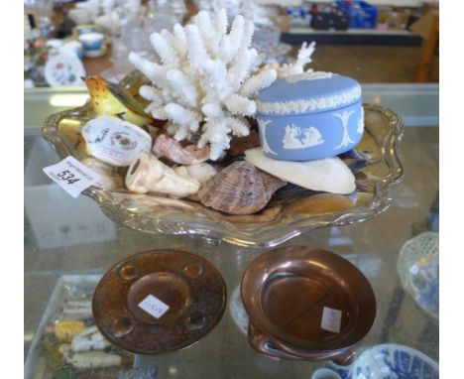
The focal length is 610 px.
Determine whether the copper ashtray at (159, 301) is narrower than 18 cm.
a: Yes b: No
a
Can I get the width of the blue wedgwood jasperware box?
a: 6 cm b: 10 cm c: 14 cm
b
Compute the real length of the jasperware lid.
a: 9 cm b: 14 cm
a
What is the distance between the seashell at (307, 172) and the blue wedgwood jasperware box at (309, 116), measured point to point?
a: 2 cm b: 5 cm c: 11 cm
b
